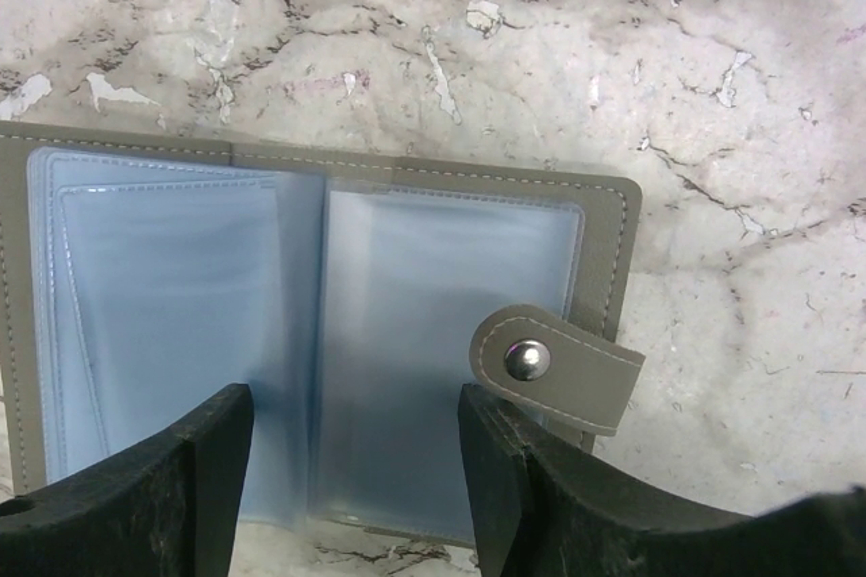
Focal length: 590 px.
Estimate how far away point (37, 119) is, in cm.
16.0
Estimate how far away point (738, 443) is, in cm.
15.3
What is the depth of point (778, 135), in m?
0.134
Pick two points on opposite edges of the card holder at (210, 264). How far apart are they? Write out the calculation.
Real size: about 10.9 cm
Edge pixels: (276, 521), (310, 151)
Size in the image = sqrt((310 - 276)^2 + (521 - 151)^2) = 372 px
